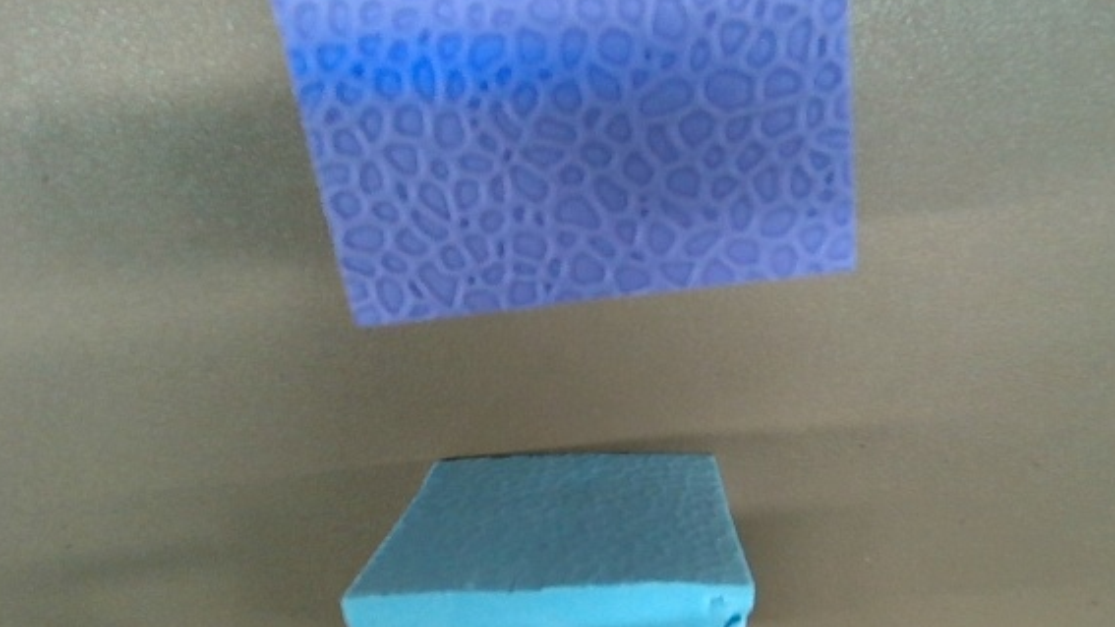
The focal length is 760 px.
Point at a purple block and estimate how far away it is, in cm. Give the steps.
Position in the image: (563, 97)
Edge pixels: (297, 103), (850, 88)
Size in pixels = √((850 - 297)² + (103 - 88)²) = 553 px
Physical size ≈ 9.3 cm
Distance from the camera = focal length × physical size / size in pixels = 760 × 9.3 / 553 = 12.8 cm
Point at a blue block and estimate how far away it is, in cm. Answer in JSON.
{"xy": [549, 626], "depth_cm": 10.9}
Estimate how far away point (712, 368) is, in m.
0.155
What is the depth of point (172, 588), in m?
0.176
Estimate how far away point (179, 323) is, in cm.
15.3
